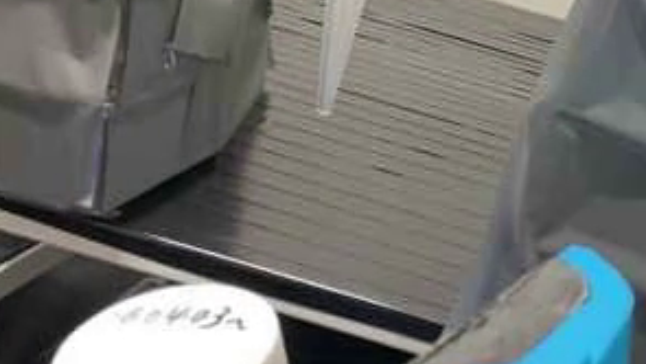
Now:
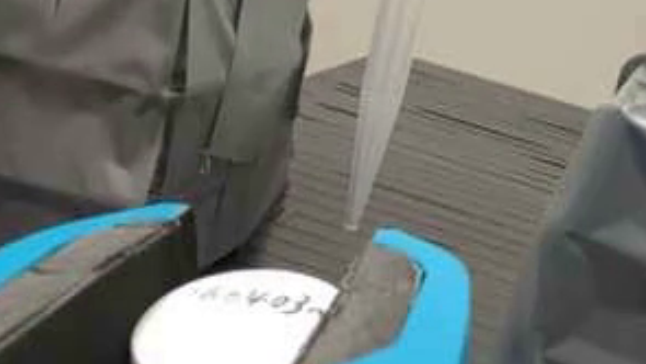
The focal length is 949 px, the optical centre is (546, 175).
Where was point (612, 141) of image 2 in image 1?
[604, 7]
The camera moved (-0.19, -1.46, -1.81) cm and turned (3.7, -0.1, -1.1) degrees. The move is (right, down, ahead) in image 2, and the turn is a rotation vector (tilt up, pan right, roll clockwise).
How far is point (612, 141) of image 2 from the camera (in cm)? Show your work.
In image 1: (604, 7)
Lens distortion: small
Corrected for the turn = (604, 7) rotated by (-3.7, 0.1, 1.1) degrees = (608, 71)
Shift in y = 71 − 141 = -70 px
Pixels from centre = 71 − 175 = -104 px
Depth = (focal length × move down − pixels from centre × move ahead) ÷ shift = (949 × (-1.46) − (-104) × (-1.81)) ÷ (-70) = (-1385.54 − 188.24) ÷ (-70) = -1573.78 ÷ (-70) = 22.5 cm
